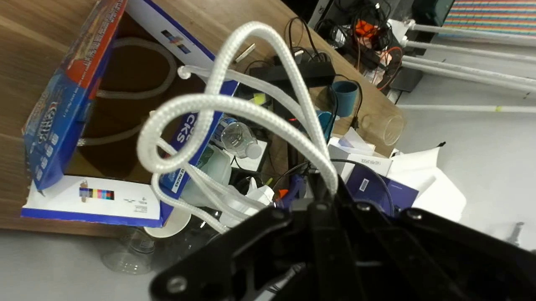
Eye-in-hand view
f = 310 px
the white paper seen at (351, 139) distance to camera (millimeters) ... 877
